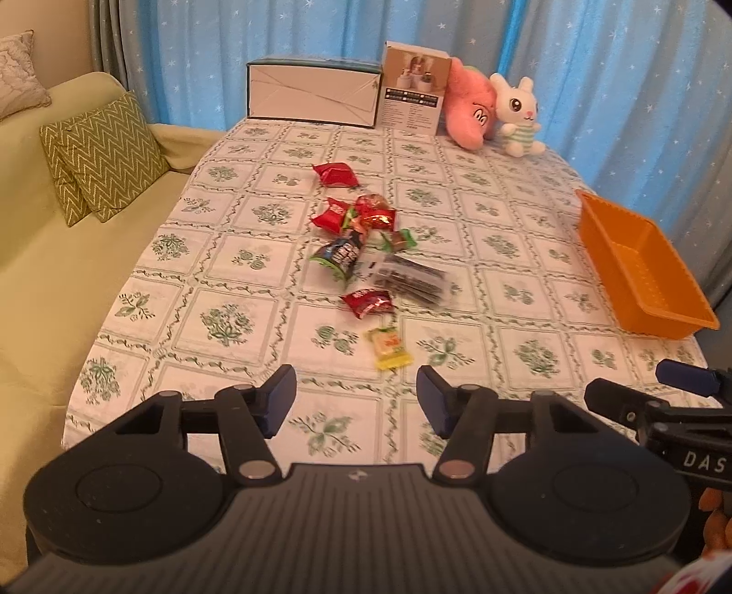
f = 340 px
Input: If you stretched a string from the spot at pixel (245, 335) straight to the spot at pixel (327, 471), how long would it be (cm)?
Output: around 25.2 centimetres
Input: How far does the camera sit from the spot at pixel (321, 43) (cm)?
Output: around 83.1 centimetres
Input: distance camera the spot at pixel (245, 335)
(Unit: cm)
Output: around 29.4 centimetres
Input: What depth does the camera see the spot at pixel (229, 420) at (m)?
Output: around 0.078 metres
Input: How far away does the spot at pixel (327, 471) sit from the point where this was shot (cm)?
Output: around 6.0 centimetres
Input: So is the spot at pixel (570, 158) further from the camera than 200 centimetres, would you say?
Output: no
